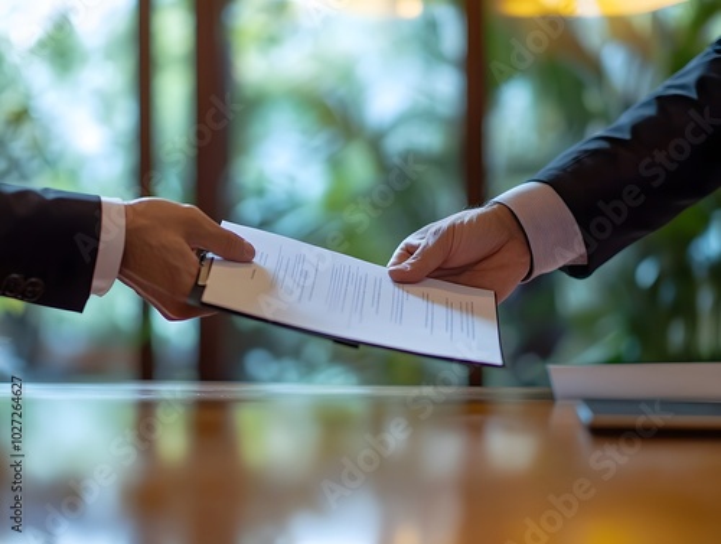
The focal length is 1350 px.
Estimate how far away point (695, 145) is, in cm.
123.4
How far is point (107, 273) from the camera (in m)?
1.026
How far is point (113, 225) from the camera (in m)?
1.025
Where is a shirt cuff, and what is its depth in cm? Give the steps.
Location: (545, 227)
Edge pixels: (521, 185), (567, 264)
Size in pixels = sqrt((567 - 521)^2 + (264 - 185)^2) = 91 px
Physical size ≈ 8.0 cm
Distance = focal length * physical size / size in pixels = 1350 * 8.0 / 91 = 118.7 cm
